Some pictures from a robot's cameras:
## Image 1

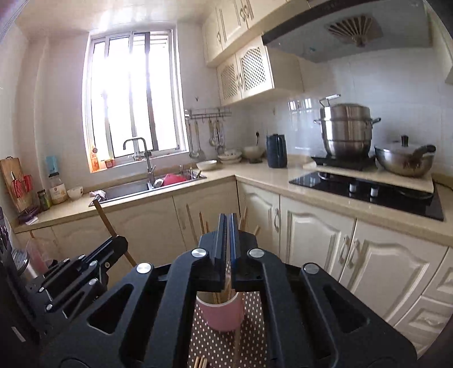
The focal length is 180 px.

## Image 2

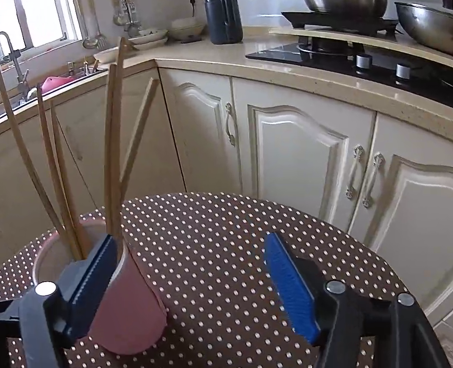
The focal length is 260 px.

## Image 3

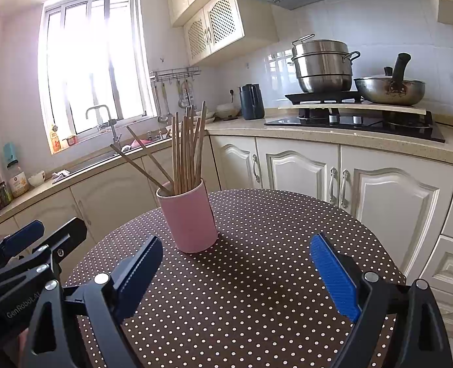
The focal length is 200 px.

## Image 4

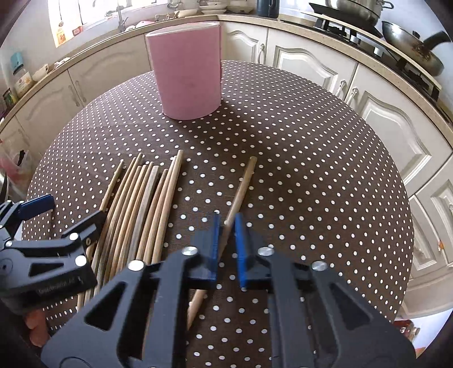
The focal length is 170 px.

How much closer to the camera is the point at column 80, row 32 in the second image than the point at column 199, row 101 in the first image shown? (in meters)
0.45m.
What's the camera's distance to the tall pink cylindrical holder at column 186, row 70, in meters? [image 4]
0.16m.
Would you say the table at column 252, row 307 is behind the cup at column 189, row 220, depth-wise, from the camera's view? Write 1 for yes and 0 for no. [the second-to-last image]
0
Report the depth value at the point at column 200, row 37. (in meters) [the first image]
1.35m.
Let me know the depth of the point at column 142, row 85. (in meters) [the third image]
1.48m.
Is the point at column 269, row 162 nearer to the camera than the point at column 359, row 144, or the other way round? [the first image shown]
The point at column 359, row 144.
